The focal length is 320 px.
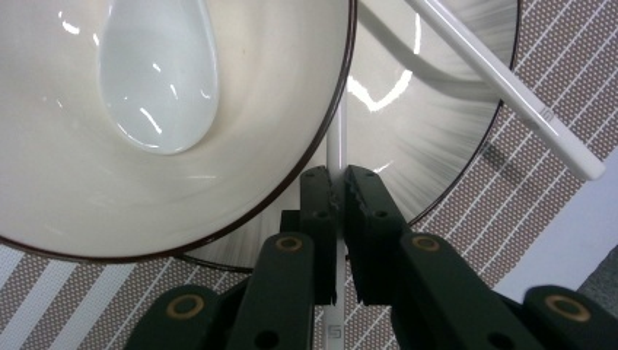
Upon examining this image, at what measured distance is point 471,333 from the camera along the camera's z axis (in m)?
0.046

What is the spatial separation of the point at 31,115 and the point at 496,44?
16.9 centimetres

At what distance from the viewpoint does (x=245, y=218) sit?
75 millimetres

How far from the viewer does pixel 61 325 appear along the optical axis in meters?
0.156

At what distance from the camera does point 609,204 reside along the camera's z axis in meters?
0.156

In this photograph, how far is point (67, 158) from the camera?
11.1cm

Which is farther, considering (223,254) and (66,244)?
(223,254)

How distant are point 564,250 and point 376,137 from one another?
0.115 meters

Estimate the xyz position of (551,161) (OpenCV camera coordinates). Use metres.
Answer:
(0.117, -0.006, 0.151)

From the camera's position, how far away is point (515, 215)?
15.5 centimetres

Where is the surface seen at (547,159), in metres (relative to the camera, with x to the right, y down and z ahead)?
(0.115, -0.007, 0.151)

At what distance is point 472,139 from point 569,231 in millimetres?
88

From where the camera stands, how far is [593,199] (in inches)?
6.10

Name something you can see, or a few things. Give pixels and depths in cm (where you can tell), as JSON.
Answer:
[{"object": "white bowl", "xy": [241, 110], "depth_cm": 13.9}, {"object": "dark-rimmed plate", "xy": [429, 131], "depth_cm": 13.3}, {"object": "white spoon", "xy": [156, 75], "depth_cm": 12.9}, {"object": "thin white chopstick", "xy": [335, 142]}]

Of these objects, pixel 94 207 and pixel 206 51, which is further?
pixel 206 51

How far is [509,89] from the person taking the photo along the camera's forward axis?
0.363 feet

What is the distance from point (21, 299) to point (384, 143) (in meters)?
0.188

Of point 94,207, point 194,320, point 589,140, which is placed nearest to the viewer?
point 194,320
